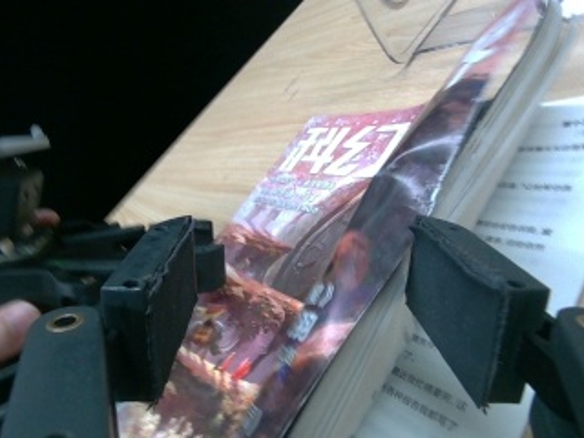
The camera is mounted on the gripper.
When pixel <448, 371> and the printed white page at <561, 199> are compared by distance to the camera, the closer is pixel <448, 371>.
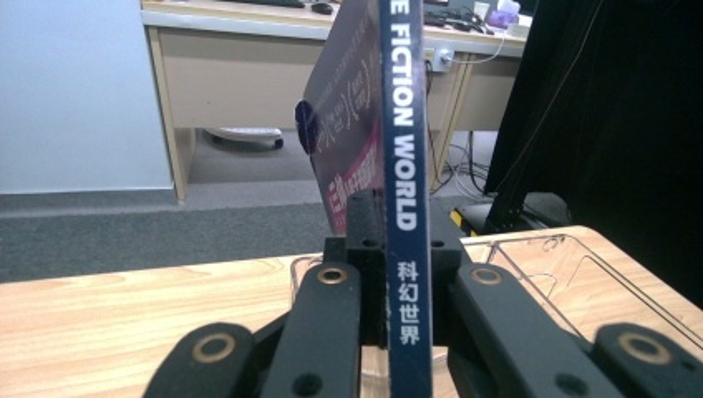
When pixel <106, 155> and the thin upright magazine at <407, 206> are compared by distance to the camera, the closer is the thin upright magazine at <407, 206>.
